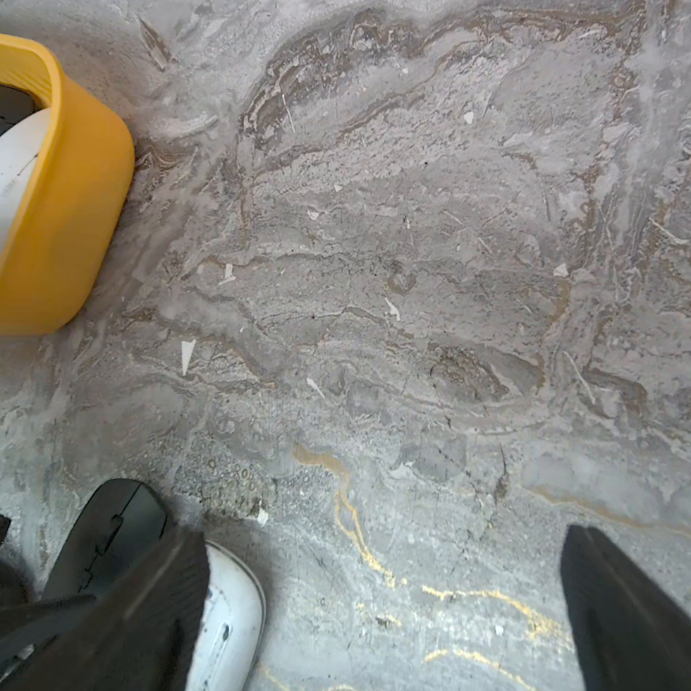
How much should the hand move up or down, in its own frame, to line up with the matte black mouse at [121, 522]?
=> 119 mm down
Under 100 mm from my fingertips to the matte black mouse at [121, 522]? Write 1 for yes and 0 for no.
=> 0
